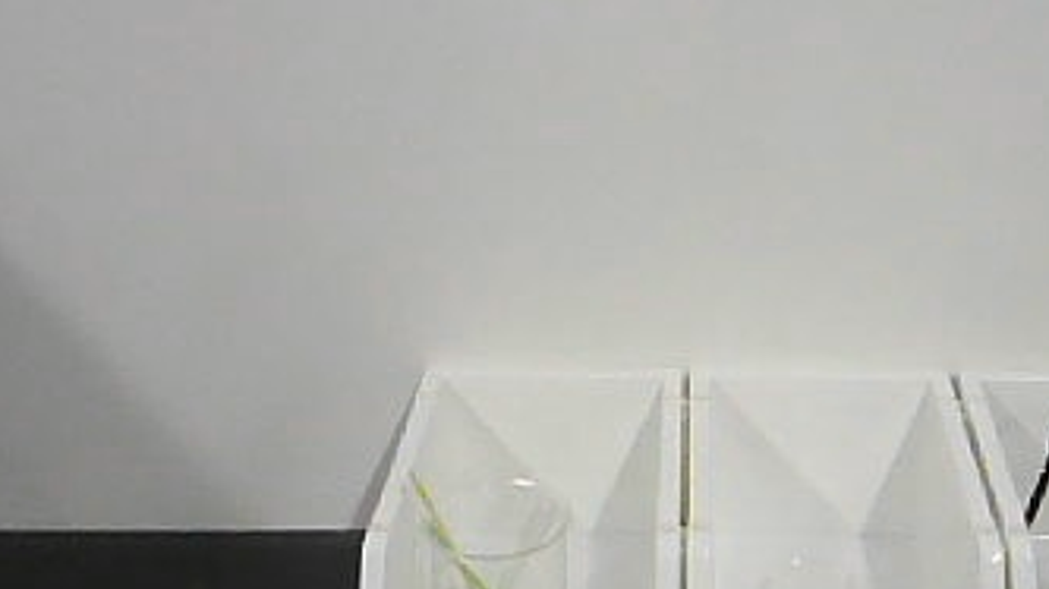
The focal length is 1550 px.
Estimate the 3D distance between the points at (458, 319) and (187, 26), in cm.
22.0
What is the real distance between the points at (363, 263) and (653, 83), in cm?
19.8
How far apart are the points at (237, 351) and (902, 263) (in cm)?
39.3
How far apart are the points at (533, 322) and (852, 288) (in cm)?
18.7
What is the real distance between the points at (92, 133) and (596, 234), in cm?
28.7
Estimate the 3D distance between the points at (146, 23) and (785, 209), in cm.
36.6
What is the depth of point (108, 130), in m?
0.865
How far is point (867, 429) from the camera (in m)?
0.920
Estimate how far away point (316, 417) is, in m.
0.933
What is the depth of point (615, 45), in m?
0.844
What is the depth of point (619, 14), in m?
0.837
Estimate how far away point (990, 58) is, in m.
0.843
